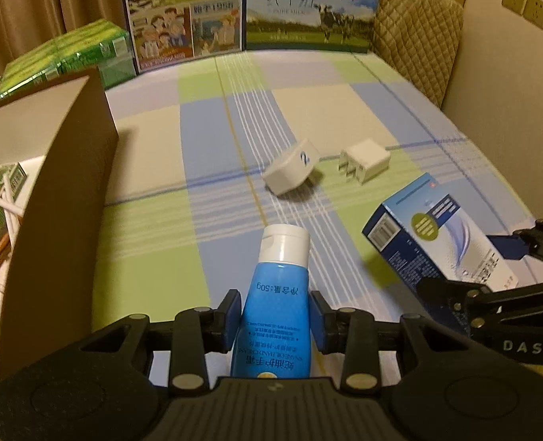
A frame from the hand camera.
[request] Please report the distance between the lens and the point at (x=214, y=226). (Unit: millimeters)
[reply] 295
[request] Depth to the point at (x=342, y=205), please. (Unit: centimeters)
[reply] 31.7
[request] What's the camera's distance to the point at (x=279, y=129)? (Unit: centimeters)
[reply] 39.0
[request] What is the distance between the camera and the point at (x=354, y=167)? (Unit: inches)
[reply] 13.1
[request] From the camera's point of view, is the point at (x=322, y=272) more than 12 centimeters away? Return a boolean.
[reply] true
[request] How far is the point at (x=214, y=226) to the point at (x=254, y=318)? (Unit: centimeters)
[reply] 17.3
